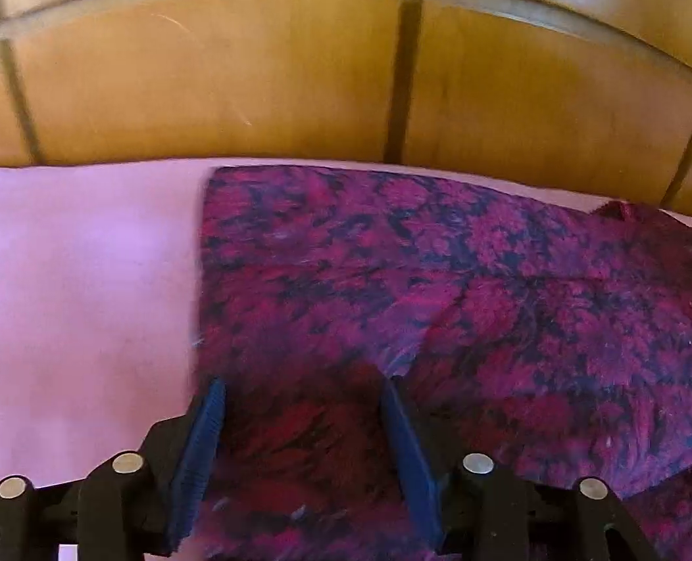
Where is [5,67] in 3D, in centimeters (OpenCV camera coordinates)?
(-32.5, -21.5, 24.8)

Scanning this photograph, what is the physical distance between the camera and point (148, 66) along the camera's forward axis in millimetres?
289

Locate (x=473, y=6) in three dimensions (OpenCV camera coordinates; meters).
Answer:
(0.111, -0.224, 0.266)

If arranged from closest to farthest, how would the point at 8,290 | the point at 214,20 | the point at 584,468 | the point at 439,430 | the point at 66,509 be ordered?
1. the point at 66,509
2. the point at 439,430
3. the point at 584,468
4. the point at 8,290
5. the point at 214,20

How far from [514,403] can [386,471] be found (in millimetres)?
63

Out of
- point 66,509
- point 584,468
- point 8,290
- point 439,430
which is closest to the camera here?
point 66,509

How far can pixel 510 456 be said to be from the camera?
5.10 inches

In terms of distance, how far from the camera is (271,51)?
29.4 cm

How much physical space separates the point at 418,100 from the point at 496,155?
0.098 metres

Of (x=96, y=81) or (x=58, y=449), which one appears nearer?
(x=58, y=449)

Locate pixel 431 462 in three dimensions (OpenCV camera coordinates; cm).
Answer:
(2.0, 4.1, 8.4)

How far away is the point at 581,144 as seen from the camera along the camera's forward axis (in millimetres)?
350

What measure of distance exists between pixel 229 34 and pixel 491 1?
220 mm

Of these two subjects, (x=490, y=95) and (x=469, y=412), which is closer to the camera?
(x=469, y=412)

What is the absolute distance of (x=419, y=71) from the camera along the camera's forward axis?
31.0 centimetres

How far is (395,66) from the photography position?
0.307 m

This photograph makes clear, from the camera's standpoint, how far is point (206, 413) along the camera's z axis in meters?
0.100

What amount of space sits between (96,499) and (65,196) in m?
0.297

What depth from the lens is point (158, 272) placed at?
0.218m

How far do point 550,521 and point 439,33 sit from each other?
0.336 meters

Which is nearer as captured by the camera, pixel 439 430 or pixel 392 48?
pixel 439 430

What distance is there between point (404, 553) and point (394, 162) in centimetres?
33.2

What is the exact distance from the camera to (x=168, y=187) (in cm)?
28.2
